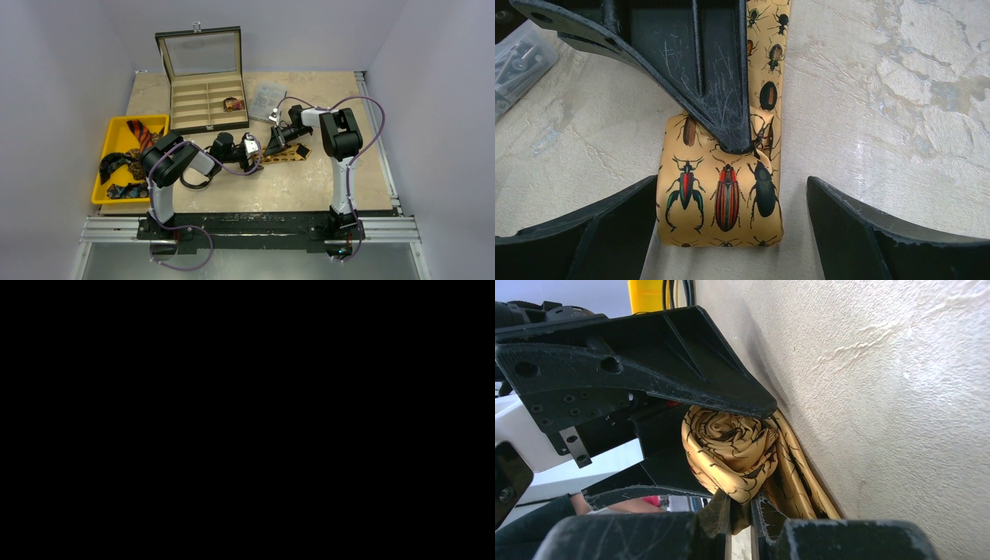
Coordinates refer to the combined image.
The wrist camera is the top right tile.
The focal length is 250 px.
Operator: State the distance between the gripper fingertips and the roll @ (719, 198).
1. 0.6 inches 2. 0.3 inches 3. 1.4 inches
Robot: 3.
